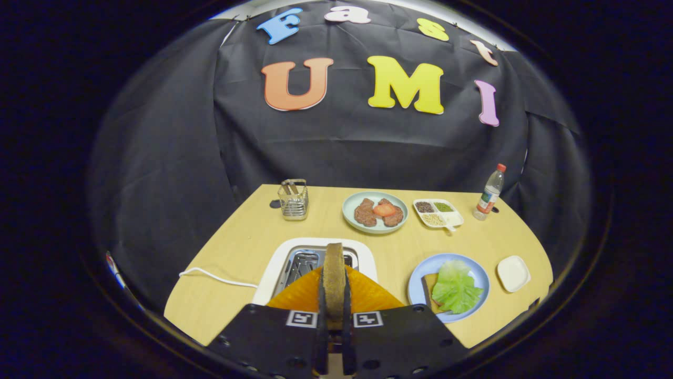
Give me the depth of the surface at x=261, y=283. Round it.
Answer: 13 centimeters
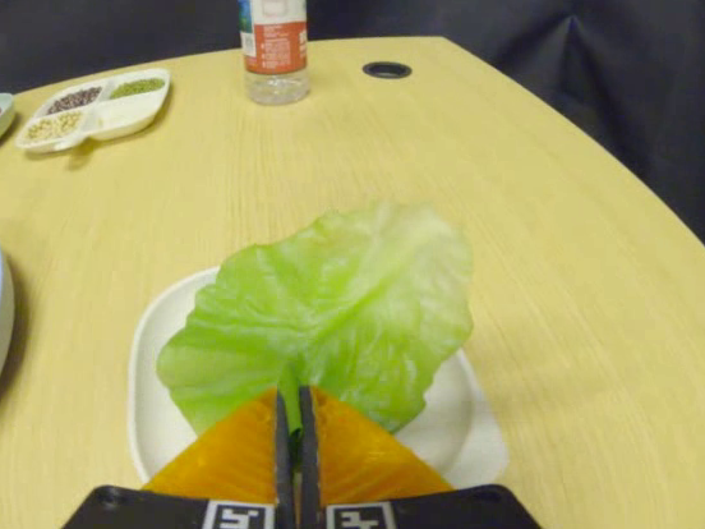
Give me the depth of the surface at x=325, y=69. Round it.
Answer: 42 centimeters
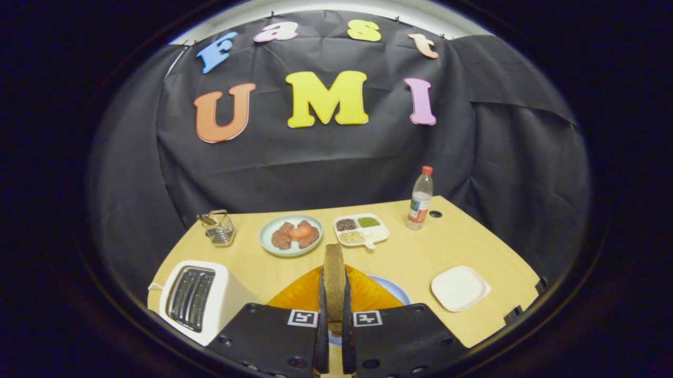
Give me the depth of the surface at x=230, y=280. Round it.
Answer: 16 centimeters
